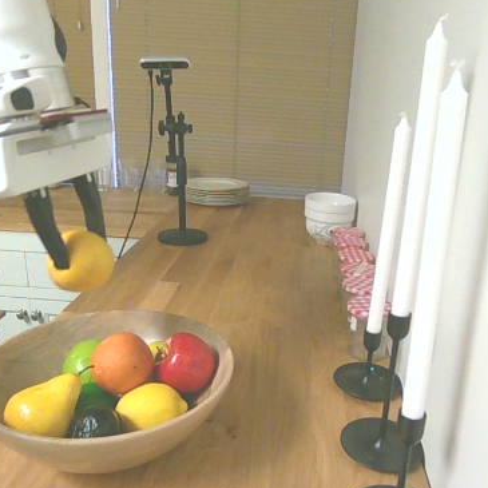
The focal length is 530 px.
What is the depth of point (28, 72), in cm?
56.3
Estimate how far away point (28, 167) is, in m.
0.568
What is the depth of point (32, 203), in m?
0.590
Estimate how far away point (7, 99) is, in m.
0.531
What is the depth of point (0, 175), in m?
0.533
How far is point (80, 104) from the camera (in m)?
0.680
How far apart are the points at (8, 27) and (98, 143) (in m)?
0.172
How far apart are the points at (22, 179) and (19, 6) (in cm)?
18.1
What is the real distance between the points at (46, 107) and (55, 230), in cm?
13.7
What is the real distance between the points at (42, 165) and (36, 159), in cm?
0.9
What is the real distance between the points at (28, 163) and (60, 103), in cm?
7.9
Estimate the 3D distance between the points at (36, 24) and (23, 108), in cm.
9.6
